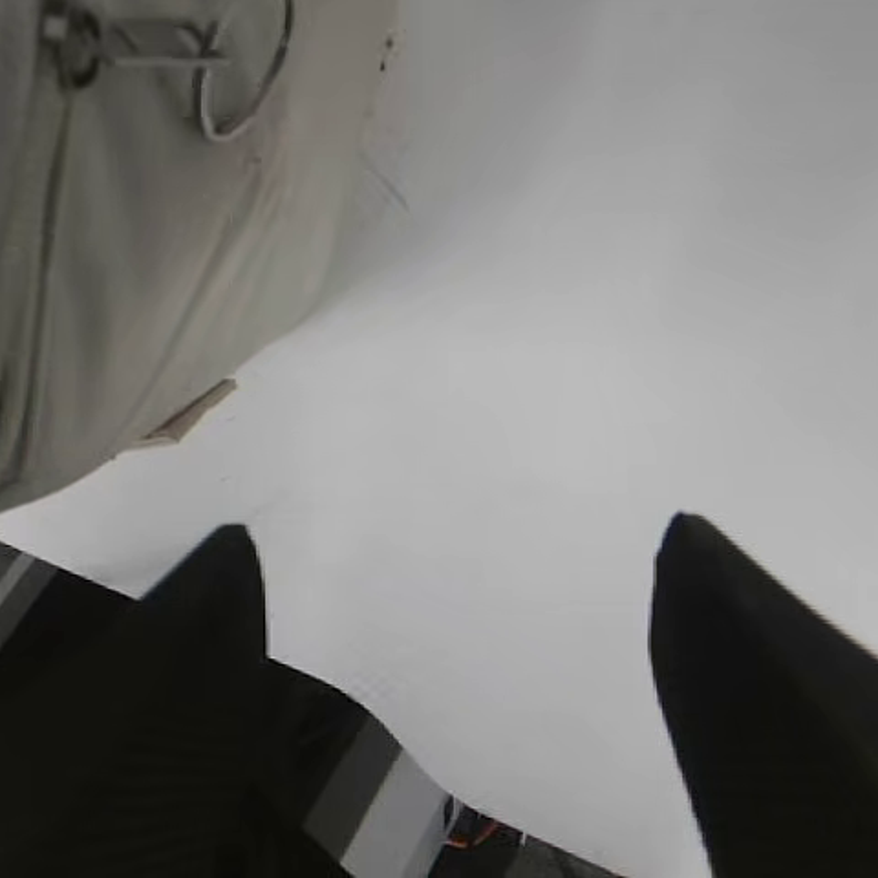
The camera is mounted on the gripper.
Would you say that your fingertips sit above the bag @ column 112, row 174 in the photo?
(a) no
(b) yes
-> a
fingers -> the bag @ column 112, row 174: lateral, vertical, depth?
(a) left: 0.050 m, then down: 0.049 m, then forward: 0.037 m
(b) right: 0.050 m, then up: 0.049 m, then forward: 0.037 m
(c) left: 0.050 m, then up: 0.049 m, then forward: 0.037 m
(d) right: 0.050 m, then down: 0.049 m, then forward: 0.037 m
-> c
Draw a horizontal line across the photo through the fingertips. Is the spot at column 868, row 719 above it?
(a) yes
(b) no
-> b
